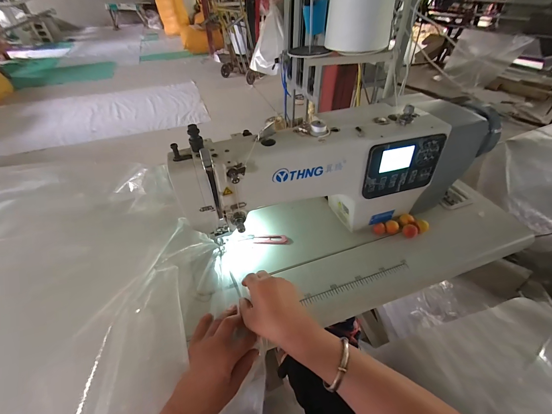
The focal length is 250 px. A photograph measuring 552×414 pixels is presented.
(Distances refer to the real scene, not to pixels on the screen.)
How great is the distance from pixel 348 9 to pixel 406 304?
95.1cm

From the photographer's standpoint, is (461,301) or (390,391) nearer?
(390,391)

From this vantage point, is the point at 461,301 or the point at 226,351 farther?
the point at 461,301

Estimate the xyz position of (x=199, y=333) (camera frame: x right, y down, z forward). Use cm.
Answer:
(-11.7, 19.4, 38.4)

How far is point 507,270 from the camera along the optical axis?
34.00 inches

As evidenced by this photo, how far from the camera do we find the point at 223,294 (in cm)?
43.5

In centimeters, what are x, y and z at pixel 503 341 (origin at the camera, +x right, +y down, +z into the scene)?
(59.6, 35.2, 65.5)

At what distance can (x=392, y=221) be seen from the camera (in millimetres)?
524

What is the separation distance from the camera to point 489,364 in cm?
61.2

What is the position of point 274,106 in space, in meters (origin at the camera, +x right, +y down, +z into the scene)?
(-0.014, -1.003, 2.498)

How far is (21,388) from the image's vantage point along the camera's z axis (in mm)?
248

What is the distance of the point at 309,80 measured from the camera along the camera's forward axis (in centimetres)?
163.8

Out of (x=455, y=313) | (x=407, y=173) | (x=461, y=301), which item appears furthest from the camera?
(x=461, y=301)

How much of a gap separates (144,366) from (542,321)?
1.00 metres

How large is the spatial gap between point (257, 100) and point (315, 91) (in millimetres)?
1260

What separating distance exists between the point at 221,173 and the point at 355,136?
0.22 m

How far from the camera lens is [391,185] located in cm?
44.8

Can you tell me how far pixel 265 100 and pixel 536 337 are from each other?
259.2cm

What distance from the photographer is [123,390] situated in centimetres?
29.1

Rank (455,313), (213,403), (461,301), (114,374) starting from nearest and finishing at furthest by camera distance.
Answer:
1. (114,374)
2. (213,403)
3. (455,313)
4. (461,301)

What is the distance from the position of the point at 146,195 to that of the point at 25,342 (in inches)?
11.27

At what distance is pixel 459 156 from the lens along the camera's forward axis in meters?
0.50
